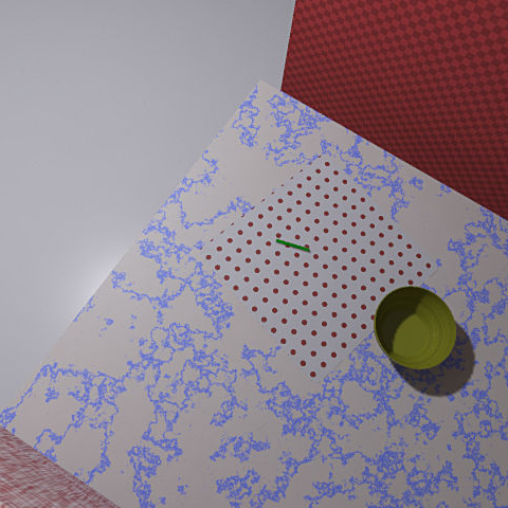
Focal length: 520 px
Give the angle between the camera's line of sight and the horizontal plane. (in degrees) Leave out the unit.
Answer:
70
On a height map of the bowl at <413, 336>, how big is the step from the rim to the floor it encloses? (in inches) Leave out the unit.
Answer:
2.8
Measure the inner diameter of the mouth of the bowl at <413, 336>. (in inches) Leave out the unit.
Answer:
6.7
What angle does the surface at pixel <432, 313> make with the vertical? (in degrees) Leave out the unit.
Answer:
31
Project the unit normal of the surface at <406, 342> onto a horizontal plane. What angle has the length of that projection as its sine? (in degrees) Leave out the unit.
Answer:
0
